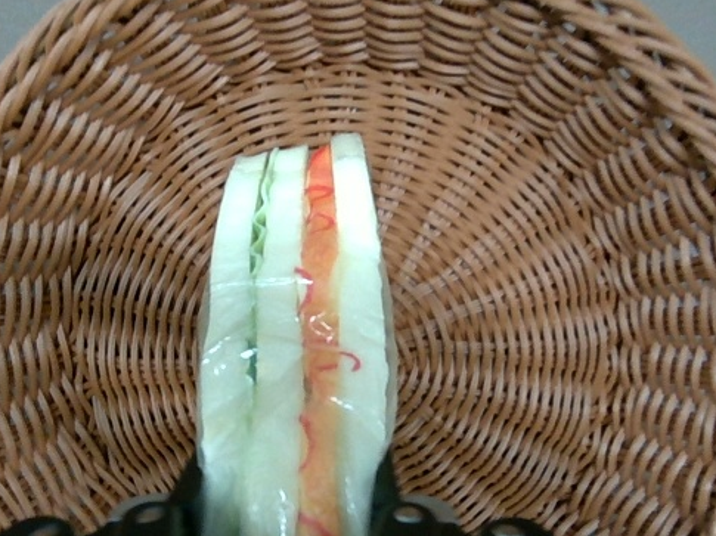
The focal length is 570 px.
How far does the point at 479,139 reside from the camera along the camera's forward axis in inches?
8.66

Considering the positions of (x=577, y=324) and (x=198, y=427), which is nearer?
(x=198, y=427)

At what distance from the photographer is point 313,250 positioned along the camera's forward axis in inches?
6.31

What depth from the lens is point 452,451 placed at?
0.758 ft

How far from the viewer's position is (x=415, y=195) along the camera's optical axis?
0.222m

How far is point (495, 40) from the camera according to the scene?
7.61 inches

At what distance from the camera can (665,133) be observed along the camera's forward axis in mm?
184

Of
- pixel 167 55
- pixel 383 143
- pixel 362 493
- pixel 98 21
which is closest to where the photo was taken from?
pixel 362 493

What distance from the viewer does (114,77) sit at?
0.189m

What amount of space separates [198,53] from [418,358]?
13.9cm

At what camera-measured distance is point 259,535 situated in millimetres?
129

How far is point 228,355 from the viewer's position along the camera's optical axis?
14.8cm

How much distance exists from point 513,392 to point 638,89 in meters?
0.117

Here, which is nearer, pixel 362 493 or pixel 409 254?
pixel 362 493

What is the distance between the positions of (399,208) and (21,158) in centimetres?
13.3

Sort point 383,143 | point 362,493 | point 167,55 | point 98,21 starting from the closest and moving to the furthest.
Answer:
point 362,493
point 98,21
point 167,55
point 383,143

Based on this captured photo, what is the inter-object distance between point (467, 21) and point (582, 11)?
0.116 feet

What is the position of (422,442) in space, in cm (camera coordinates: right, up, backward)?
(2.6, -7.1, -23.1)

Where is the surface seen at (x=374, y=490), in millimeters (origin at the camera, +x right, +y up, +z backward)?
(4, -51, -130)

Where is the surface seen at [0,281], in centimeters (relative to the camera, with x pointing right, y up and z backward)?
(-12.8, -0.5, -19.9)

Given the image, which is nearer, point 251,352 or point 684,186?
point 251,352

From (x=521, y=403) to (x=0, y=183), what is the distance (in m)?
0.205

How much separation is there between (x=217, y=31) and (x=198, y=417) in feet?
0.419
